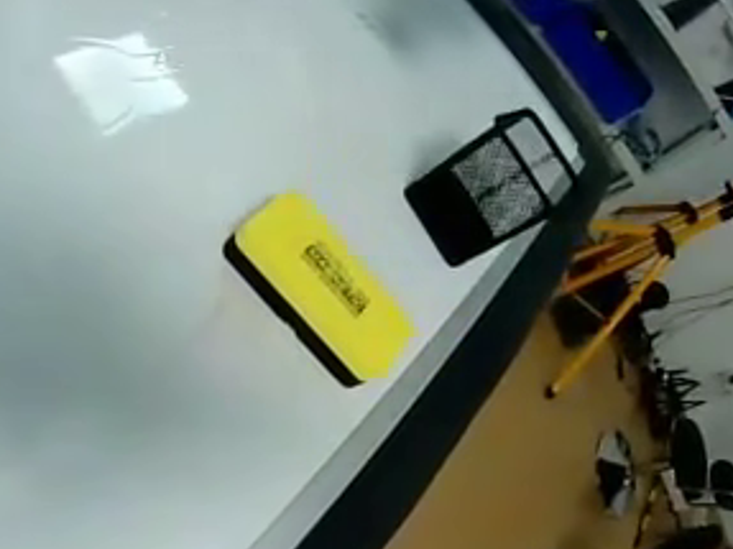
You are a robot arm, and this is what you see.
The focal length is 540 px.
The distance from the camera to the eraser @ 320,287 comes out to 0.28 meters.
The estimated length of the eraser @ 320,287 is 0.11 meters.
